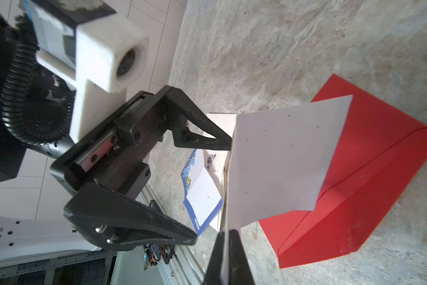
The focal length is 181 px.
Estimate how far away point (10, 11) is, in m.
0.493
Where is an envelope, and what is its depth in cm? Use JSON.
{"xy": [366, 188], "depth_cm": 19.2}
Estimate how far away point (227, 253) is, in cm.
7.5
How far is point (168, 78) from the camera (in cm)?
76.4
